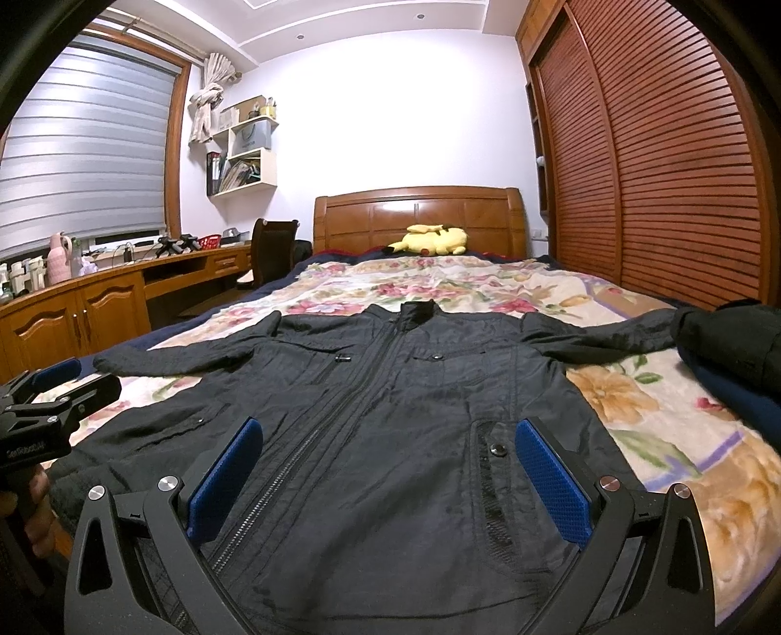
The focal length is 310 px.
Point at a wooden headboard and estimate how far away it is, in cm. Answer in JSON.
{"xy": [359, 221], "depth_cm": 194.2}
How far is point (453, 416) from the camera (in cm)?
28.7
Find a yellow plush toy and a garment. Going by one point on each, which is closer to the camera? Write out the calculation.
Yellow plush toy: pixel (424, 239), depth ~ 173.6 cm
Garment: pixel (383, 517), depth ~ 17.7 cm
Depths: 17.7 < 173.6
Answer: garment
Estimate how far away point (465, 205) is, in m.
1.812
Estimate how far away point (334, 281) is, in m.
1.322
